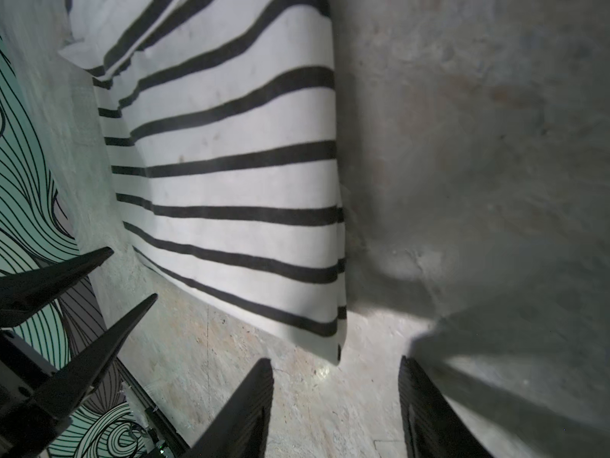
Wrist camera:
Taking 6 cm as the threshold, is the point at (x=355, y=176) beyond it from the camera?
Answer: yes
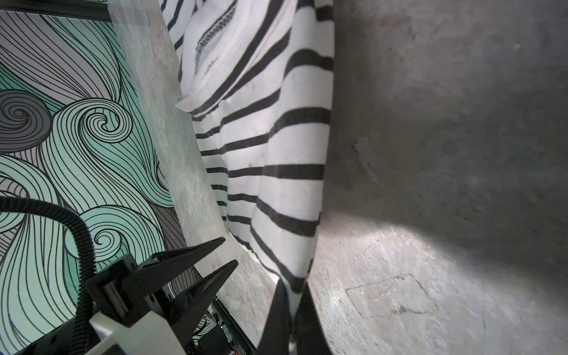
Taking 3 cm as the threshold, is the point at (x=521, y=188) beyond it from the camera?
Answer: yes
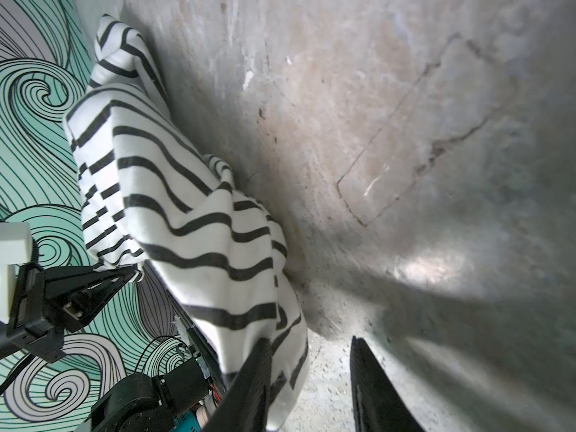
Taking 20 cm as the threshold, is the point at (x=436, y=287) beyond it from the camera?
Answer: no
